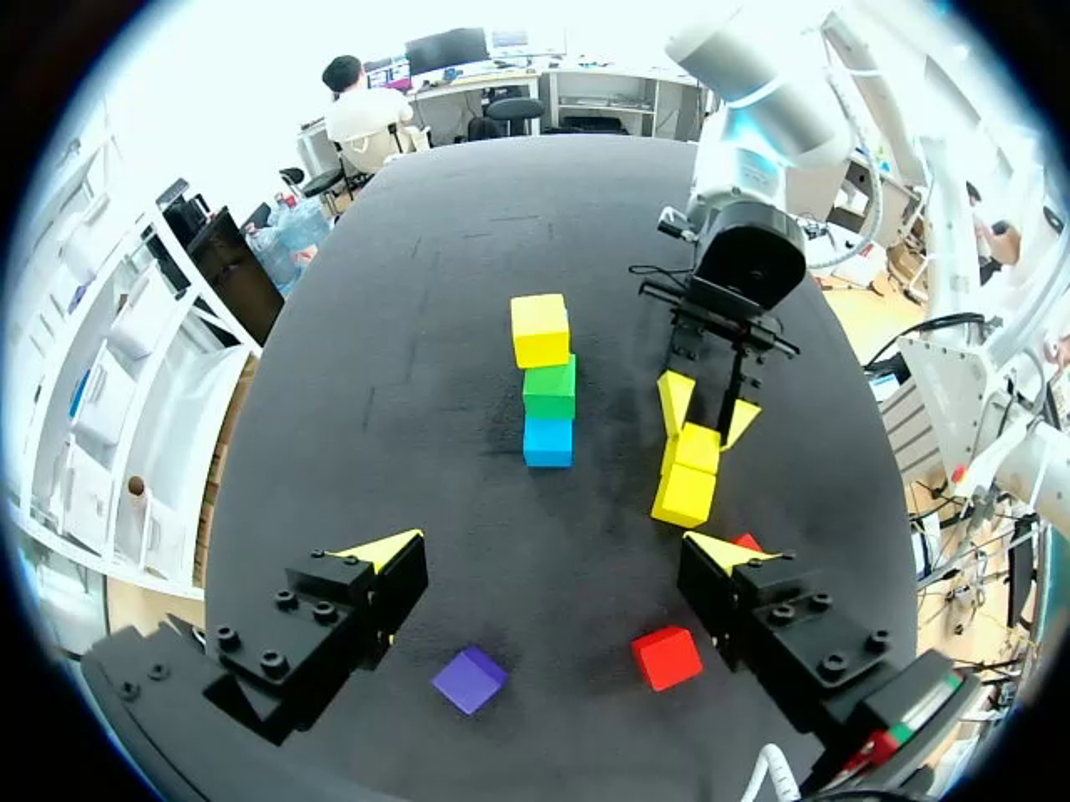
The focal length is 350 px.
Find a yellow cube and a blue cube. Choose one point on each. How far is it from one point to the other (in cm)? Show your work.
Yellow cube: at (540, 316), depth ≈ 18.9 cm
Blue cube: at (547, 438), depth ≈ 21.8 cm
Gap across the image ≈ 6.9 cm
Depth gap = 21.8 - 18.9 = 2.9 cm
Straight-line distance = √(gap across the image² + depth gap²) = √(6.9² + 2.9²) = 7.5 cm
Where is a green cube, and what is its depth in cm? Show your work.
Position in the image: (547, 385)
Edges: (550, 366), (550, 418)
Apparent size = 418 - 366 = 52 px
Actual size ≈ 3.2 cm
Depth = focal length · actual size / apparent size = 350 · 3.2 / 52 = 21.5 cm
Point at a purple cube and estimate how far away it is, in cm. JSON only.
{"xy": [473, 677], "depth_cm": 15.0}
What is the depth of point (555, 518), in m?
0.22
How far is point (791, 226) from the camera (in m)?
0.16
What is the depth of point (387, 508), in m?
0.23
